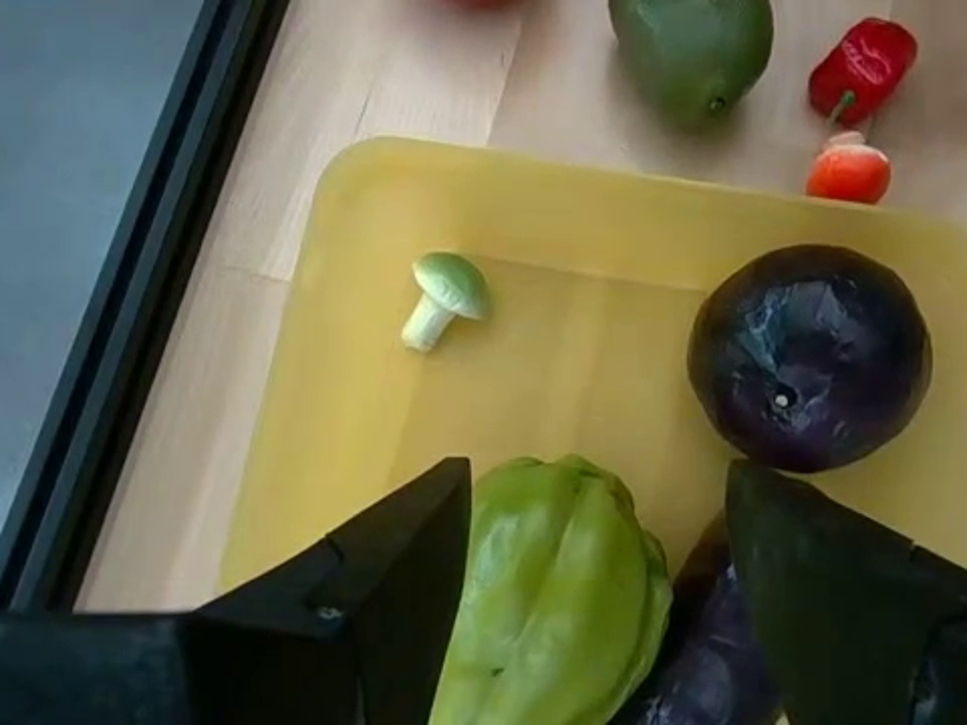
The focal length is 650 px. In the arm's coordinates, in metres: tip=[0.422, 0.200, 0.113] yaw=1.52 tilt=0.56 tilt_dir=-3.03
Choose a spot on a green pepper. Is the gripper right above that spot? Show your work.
Green pepper: at (550, 593)
Spot straight below the gripper: (610, 492)
Offset right in the image ≈ -0.016 m
Offset up in the image ≈ -0.026 m
Image right, in the arm's axes = (cos(yaw), sin(yaw)) = (cos(1.52), sin(1.52)) = (0.051, 0.999)
Image up, in the arm's axes = (-sin(yaw), cos(yaw)) = (-0.999, 0.051)
Move = offset right × image right + offset up × image up = -0.016 × (0.051, 0.999) + (-0.026) × (-0.999, 0.051) = (0.025, -0.017) m
New position = tip + move = (0.422, 0.200) + (0.025, -0.017) = (0.447, 0.183) m
Distance to move = √(0.025² + (-0.017)²) = 0.030 m
Lined up (within 0.02 m)? 0.030 ≥ 0.02, so no
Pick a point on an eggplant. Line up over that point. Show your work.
Eggplant: at (714, 655)
Spot straight below the gripper: (610, 492)
Offset right in the image ≈ 0.028 m
Offset up in the image ≈ -0.045 m
Image right, in the arm's axes = (cos(yaw), sin(yaw)) = (cos(1.52), sin(1.52)) = (0.051, 0.999)
Image up, in the arm's axes = (-sin(yaw), cos(yaw)) = (-0.999, 0.051)
Move = offset right × image right + offset up × image up = 0.028 × (0.051, 0.999) + (-0.045) × (-0.999, 0.051) = (0.046, 0.026) m
New position = tip + move = (0.422, 0.200) + (0.046, 0.026) = (0.468, 0.226) m
Distance to move = √(0.046² + 0.026²) = 0.053 m
Lined up to begin with (within 0.02 m)? 0.053 ≥ 0.02, so no
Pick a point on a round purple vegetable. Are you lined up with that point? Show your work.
Round purple vegetable: at (810, 357)
Spot straight below the gripper: (610, 492)
Offset right in the image ≈ 0.055 m
Offset up in the image ≈ 0.036 m
Image right, in the arm's axes = (cos(yaw), sin(yaw)) = (cos(1.52), sin(1.52)) = (0.051, 0.999)
Image up, in the arm's axes = (-sin(yaw), cos(yaw)) = (-0.999, 0.051)
Move = offset right × image right + offset up × image up = 0.055 × (0.051, 0.999) + 0.036 × (-0.999, 0.051) = (-0.033, 0.057) m
New position = tip + move = (0.422, 0.200) + (-0.033, 0.057) = (0.389, 0.257) m
Distance to move = √((-0.033)² + 0.057²) = 0.066 m
Lined up (within 0.02 m)? 0.066 ≥ 0.02, so no
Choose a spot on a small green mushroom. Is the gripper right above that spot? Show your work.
Small green mushroom: at (444, 297)
Spot straight below the gripper: (610, 492)
Offset right in the image ≈ -0.056 m
Offset up in the image ≈ 0.067 m
Image right, in the arm's axes = (cos(yaw), sin(yaw)) = (cos(1.52), sin(1.52)) = (0.051, 0.999)
Image up, in the arm's axes = (-sin(yaw), cos(yaw)) = (-0.999, 0.051)
Move = offset right × image right + offset up × image up = -0.056 × (0.051, 0.999) + 0.067 × (-0.999, 0.051) = (-0.070, -0.053) m
New position = tip + move = (0.422, 0.200) + (-0.070, -0.053) = (0.352, 0.147) m
Distance to move = √((-0.070)² + (-0.053)²) = 0.088 m
Lined up (within 0.02 m)? 0.088 ≥ 0.02, so no
